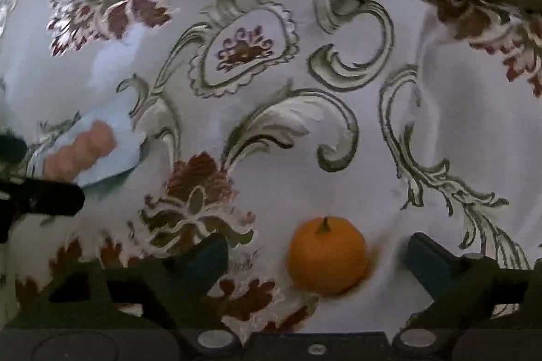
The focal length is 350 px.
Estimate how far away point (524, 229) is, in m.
0.152
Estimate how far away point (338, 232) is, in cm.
14.8
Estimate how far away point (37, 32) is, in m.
0.212
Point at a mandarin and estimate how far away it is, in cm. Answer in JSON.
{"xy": [328, 254], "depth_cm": 14.3}
